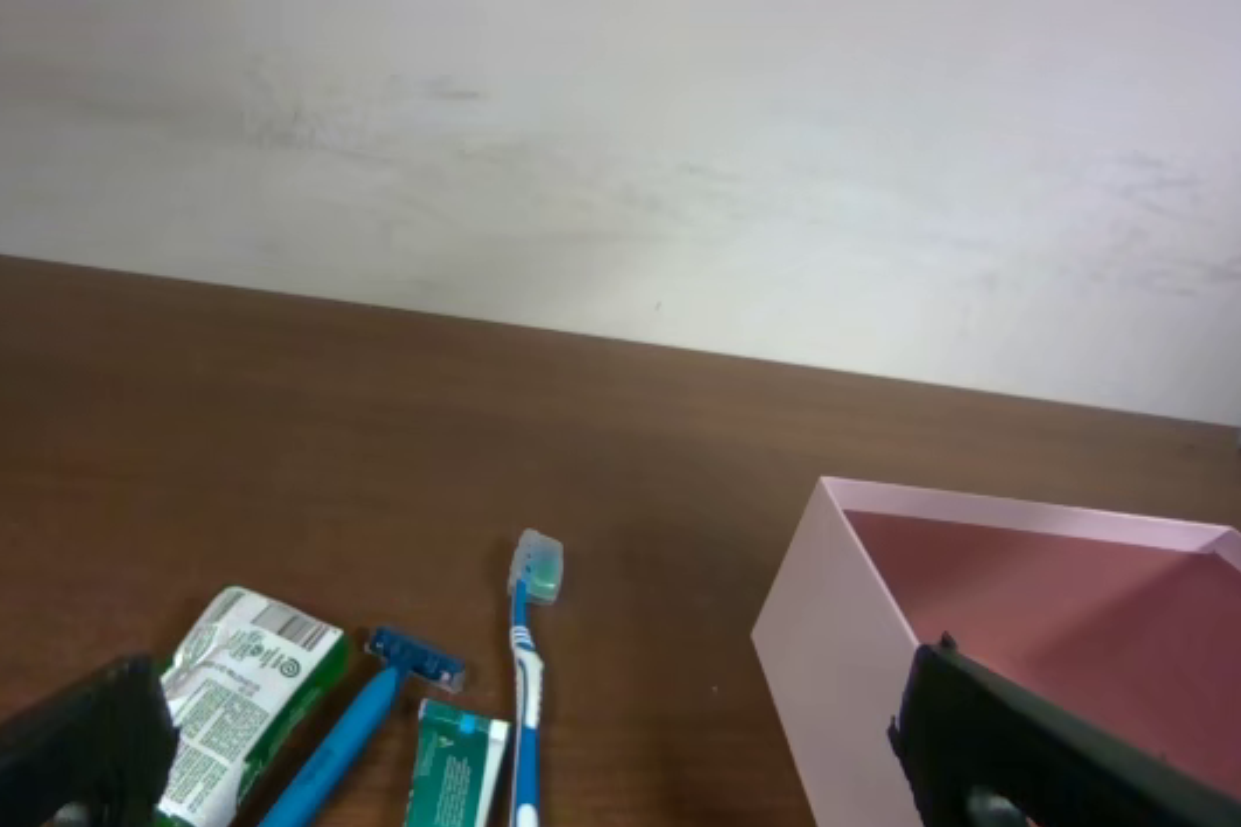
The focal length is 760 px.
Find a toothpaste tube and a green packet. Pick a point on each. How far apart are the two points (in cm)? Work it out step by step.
Toothpaste tube: at (463, 739), depth ≈ 27.1 cm
Green packet: at (262, 655), depth ≈ 26.2 cm
Difference in the image plane ≈ 7.6 cm
Depth difference = 27.1 − 26.2 = 0.9 cm
Total distance = √(difference in the image plane² + depth difference²) = √(7.6² + 0.9²) = 7.7 cm
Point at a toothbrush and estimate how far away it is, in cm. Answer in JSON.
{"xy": [536, 552], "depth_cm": 36.1}
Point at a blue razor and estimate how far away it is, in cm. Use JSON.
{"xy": [407, 655], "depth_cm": 30.0}
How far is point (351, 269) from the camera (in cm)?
60.5
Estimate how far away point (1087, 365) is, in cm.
66.7
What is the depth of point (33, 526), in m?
0.34
